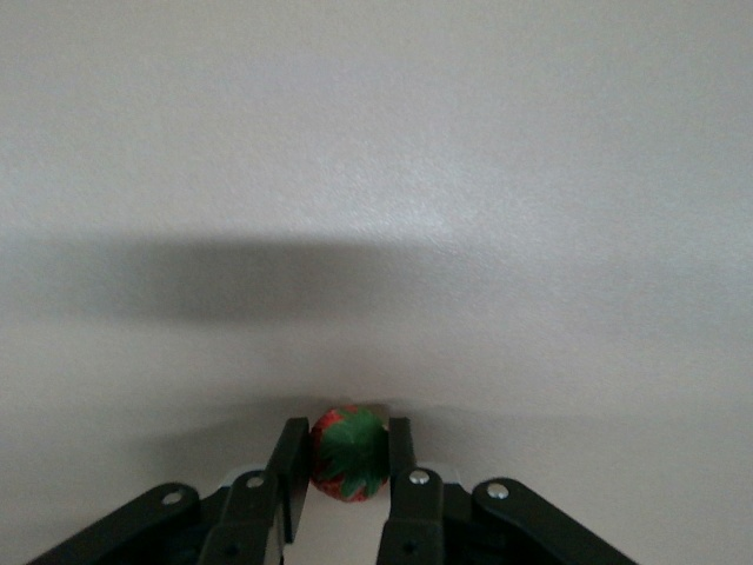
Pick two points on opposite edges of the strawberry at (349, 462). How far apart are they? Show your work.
Real span ≈ 2.9 cm
Endpoints: (349, 406), (349, 500)
Apparent span = 500 - 406 = 94 px
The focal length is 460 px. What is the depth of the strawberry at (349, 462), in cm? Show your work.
Distance from the camera = focal length · real span / apparent span = 460 · 2.9 / 94 = 14.2 cm
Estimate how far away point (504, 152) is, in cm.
15.8
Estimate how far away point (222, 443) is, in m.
0.162
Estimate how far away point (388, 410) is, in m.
0.165
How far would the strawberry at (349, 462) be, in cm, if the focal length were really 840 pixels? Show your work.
Distance from the camera = focal length · real span / apparent span = 840 · 2.9 / 94 = 25.9 cm
